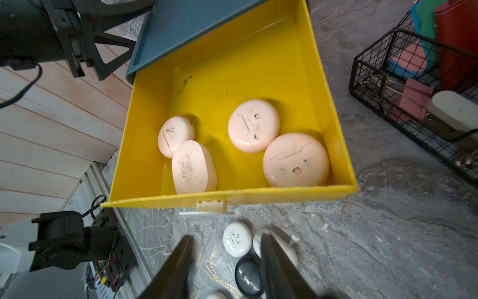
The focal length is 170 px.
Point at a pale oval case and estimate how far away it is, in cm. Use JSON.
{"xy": [253, 128], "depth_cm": 15.9}
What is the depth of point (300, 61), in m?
0.176
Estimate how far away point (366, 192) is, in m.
0.235
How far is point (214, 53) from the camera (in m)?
0.232
